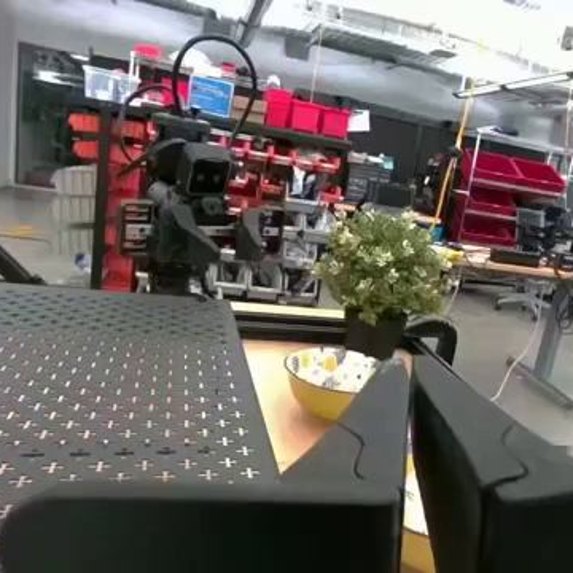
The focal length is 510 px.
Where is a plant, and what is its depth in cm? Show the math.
Position in the image: (379, 269)
Edges: (340, 219), (425, 312)
Apparent size = √((425 - 340)² + (312 - 219)²) = 126 px
Actual size ≈ 16.3 cm
Depth = focal length · actual size / apparent size = 510 · 16.3 / 126 = 66.0 cm
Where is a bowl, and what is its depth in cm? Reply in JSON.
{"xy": [330, 371], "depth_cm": 59.3}
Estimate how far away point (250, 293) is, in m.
2.34
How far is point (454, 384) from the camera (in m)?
0.09
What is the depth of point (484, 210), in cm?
467.3
